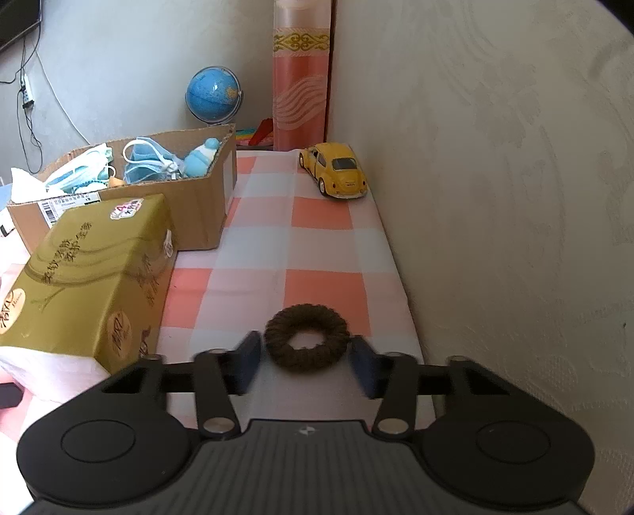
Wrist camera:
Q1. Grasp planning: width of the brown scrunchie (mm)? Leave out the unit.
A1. 46

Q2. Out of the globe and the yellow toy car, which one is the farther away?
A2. globe

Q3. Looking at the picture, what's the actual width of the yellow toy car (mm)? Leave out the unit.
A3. 49

